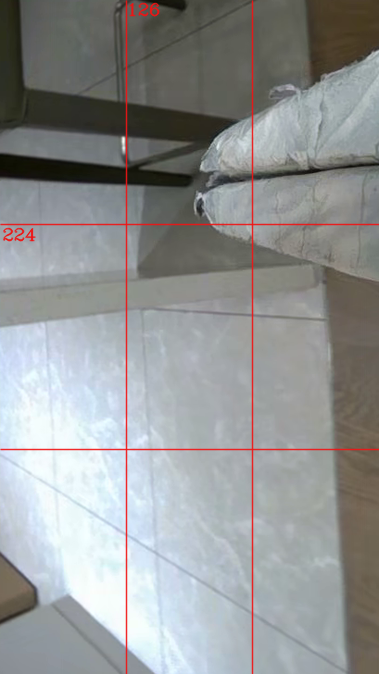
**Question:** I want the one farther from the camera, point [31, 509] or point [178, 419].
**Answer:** Point [31, 509].

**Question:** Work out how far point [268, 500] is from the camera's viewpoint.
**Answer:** 1.22 metres.

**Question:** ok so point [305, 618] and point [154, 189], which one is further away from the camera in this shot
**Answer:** Point [154, 189].

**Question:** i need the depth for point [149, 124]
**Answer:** 0.74 metres.

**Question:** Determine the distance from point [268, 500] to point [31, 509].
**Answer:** 1.29 metres.

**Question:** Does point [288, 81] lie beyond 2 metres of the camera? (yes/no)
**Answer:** No.

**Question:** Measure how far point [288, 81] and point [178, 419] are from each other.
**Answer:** 0.80 metres.

